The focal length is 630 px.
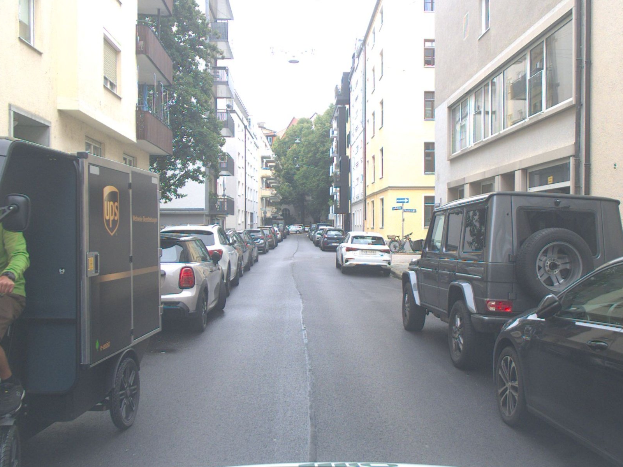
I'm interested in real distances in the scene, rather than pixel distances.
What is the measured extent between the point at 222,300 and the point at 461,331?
558 centimetres

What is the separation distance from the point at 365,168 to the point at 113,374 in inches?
1967

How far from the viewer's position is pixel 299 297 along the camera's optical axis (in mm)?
14301

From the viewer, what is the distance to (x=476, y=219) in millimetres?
7045

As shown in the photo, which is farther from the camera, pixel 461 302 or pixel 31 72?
pixel 31 72

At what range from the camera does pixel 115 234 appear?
458 centimetres

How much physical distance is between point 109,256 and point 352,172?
202ft

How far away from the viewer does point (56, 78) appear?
1519 centimetres

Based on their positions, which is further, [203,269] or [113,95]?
[113,95]

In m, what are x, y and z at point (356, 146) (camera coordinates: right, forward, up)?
(4.36, 61.05, 8.11)

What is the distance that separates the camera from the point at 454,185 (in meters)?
22.6

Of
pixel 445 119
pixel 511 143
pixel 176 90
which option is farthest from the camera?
pixel 176 90

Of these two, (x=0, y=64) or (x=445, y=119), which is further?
(x=445, y=119)

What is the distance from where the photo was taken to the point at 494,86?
18795 millimetres

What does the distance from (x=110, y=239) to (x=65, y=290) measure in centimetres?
52

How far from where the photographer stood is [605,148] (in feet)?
39.1

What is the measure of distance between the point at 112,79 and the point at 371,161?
32175mm

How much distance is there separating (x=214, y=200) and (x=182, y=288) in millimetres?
35034

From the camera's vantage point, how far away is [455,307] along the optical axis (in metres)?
7.76

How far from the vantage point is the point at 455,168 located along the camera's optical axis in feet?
75.8

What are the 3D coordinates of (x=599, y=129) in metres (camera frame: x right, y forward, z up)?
(5.58, 12.11, 1.91)

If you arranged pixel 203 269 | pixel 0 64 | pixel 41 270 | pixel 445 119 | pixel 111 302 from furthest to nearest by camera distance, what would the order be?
pixel 445 119, pixel 0 64, pixel 203 269, pixel 111 302, pixel 41 270

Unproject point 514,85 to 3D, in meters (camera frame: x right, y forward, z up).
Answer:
(5.71, 17.68, 3.99)
